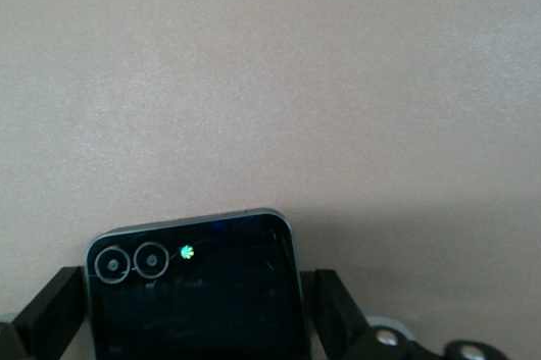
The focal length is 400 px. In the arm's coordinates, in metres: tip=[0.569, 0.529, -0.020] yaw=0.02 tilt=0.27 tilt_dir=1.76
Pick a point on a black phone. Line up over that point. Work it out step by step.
Black phone: at (196, 297)
Going straight down, the gripper lands at: (203, 278)
Gap right in the picture ≈ 0.002 m
Gap up in the picture ≈ 0.001 m
Picture right, in the arm's axes = (cos(yaw), sin(yaw)) = (cos(0.02), sin(0.02)) = (1.000, 0.020)
Picture up, in the arm's axes = (-sin(yaw), cos(yaw)) = (-0.020, 1.000)
Move = gap right × picture right + gap up × picture up = 0.002 × (1.000, 0.020) + 0.001 × (-0.020, 1.000) = (0.002, 0.001) m
Goal = tip + move = (0.569, 0.529) + (0.002, 0.001) = (0.571, 0.530) m
Distance to move = √(0.002² + 0.001²) = 0.002 m
Lined up before moving (within 0.02 m)? 0.002 < 0.02, so yes
